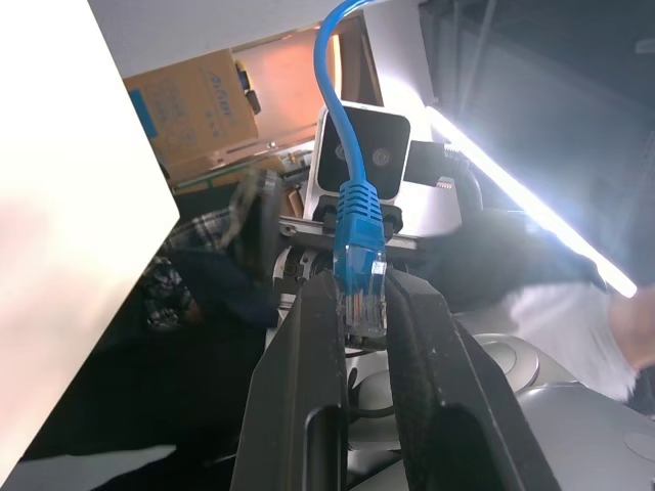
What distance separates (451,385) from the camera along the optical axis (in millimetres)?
62

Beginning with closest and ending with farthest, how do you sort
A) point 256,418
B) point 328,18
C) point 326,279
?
1. point 256,418
2. point 326,279
3. point 328,18

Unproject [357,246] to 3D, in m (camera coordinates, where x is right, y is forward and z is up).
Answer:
(0.007, 0.099, 0.000)

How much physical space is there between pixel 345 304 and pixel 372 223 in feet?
0.080

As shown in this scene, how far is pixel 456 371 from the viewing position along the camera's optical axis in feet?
0.209

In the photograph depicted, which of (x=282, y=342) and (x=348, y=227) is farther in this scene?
(x=348, y=227)

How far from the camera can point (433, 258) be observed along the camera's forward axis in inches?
6.82

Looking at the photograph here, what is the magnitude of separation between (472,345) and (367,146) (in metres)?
0.131

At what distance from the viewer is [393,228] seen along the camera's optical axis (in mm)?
184

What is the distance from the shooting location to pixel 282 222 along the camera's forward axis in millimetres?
160

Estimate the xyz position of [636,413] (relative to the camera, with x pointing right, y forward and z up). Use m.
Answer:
(0.127, 0.163, -0.069)

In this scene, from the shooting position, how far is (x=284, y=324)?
0.074 meters

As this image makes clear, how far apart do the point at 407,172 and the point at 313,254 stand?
2.62 inches

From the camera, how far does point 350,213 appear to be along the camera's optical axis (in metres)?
0.109

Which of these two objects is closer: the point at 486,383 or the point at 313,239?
the point at 486,383

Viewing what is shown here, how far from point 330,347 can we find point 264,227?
0.086m

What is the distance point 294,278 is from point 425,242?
2.33 inches

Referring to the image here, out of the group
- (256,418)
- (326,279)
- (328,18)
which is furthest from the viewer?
(328,18)

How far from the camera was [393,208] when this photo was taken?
187mm

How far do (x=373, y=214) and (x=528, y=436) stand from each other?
67 mm

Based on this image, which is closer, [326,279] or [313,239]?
[326,279]

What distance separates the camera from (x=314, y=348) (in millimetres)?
68

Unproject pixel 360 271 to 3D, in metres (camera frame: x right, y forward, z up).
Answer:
(0.008, 0.095, -0.006)
